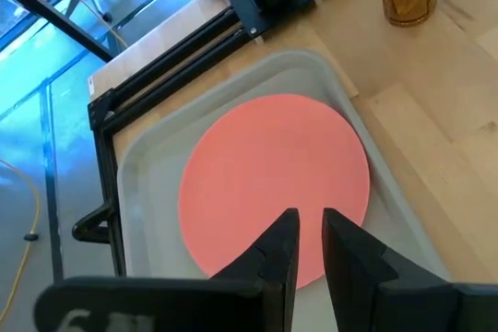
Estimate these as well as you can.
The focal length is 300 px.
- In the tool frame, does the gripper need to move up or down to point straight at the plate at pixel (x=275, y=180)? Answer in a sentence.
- In the gripper frame, the vertical direction toward the plate at pixel (x=275, y=180) is down.
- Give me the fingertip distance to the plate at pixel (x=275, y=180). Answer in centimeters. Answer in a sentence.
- The distance from the fingertips to the plate at pixel (x=275, y=180) is 26.7 centimeters.
